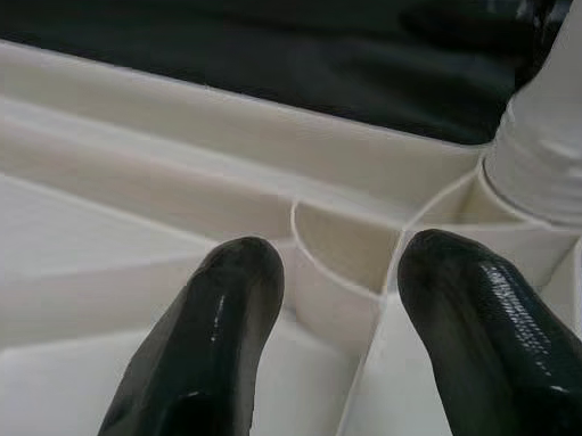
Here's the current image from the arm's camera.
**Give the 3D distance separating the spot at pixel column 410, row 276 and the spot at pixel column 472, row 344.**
They're about 3 cm apart.

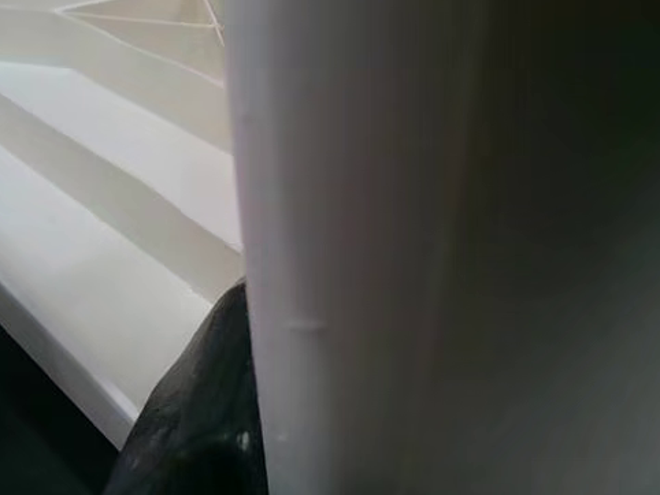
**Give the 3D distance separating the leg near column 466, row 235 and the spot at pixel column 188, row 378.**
They're about 4 cm apart.

